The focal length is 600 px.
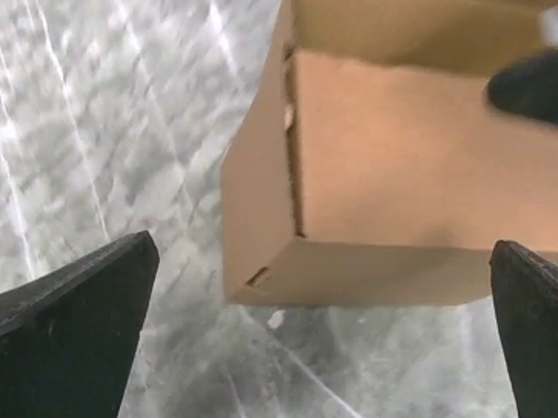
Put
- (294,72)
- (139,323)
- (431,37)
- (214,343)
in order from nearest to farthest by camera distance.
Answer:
(139,323)
(294,72)
(431,37)
(214,343)

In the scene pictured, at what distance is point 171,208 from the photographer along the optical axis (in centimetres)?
25.7

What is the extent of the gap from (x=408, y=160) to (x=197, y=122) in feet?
0.41

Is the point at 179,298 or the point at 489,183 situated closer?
the point at 489,183

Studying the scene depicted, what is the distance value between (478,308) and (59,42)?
224 millimetres

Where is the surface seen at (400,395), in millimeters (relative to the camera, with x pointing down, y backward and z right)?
(80, -258, 52)

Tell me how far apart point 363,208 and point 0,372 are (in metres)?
0.10

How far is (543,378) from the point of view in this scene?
107 mm

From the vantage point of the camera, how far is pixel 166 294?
24.6cm

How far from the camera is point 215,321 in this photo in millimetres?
248

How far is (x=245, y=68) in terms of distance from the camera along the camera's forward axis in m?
0.28

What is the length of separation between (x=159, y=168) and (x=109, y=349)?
14.0 centimetres

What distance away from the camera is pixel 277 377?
24.7 centimetres

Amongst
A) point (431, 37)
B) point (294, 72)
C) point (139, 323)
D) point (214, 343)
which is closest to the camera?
point (139, 323)

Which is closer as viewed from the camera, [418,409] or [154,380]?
[154,380]

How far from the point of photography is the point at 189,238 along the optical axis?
0.26 meters

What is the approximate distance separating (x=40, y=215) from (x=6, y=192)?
15 mm

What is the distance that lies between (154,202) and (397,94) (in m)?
0.12

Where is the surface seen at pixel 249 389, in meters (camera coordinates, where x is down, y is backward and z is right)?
(0.071, -0.244, -0.011)

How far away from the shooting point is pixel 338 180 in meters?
0.17

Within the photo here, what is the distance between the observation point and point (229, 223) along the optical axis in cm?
24.1

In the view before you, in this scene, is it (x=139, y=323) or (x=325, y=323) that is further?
(x=325, y=323)

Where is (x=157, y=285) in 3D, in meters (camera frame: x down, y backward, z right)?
(0.030, -0.246, -0.047)
